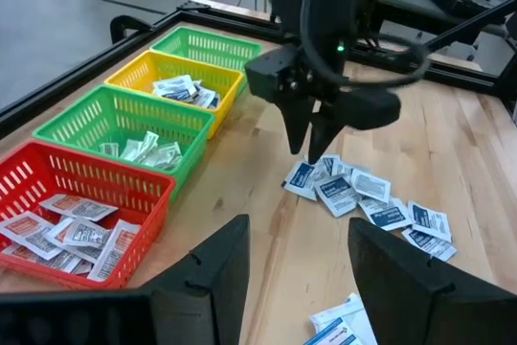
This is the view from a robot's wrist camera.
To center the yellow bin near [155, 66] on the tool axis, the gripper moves 19.2 centimeters to the left and 5.1 centimeters up.
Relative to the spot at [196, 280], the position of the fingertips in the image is higher.
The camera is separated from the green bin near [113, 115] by 39.2 centimeters.
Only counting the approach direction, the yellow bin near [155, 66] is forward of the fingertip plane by 39.8 centimeters.
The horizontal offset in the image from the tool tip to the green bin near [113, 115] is 21.6 centimeters to the left.
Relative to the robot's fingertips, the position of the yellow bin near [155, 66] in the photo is higher.
